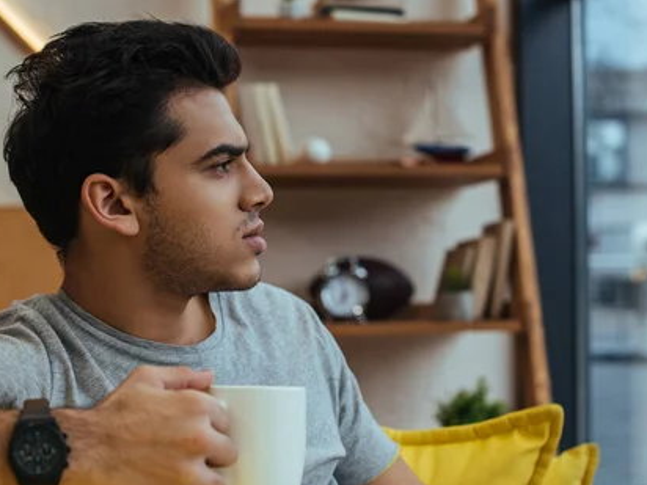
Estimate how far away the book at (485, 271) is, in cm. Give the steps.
Edges: (487, 235), (477, 319)
Actual size ≈ 23.7 cm
Apparent size = √((487 − 477)² + (319 − 235)²) = 85 px
Focal length ≈ 1280 px
Depth = focal length × actual size ÷ apparent size = 1280 × 23.7 ÷ 85 = 356.9 cm
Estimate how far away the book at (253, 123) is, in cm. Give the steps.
Edges: (251, 82), (260, 164)
Actual size ≈ 22.7 cm
Apparent size = √((260 − 251)² + (164 − 82)²) = 82 px
Depth = focal length × actual size ÷ apparent size = 1280 × 22.7 ÷ 82 = 354.3 cm
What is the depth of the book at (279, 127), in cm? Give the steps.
Edges: (273, 82), (287, 162)
Actual size ≈ 22.3 cm
Apparent size = √((287 − 273)² + (162 − 82)²) = 81 px
Depth = focal length × actual size ÷ apparent size = 1280 × 22.3 ÷ 81 = 352.4 cm
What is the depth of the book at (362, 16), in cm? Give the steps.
Edges: (329, 14), (405, 17)
Actual size ≈ 21.6 cm
Apparent size = √((405 − 329)² + (17 − 14)²) = 76 px
Depth = focal length × actual size ÷ apparent size = 1280 × 21.6 ÷ 76 = 363.8 cm
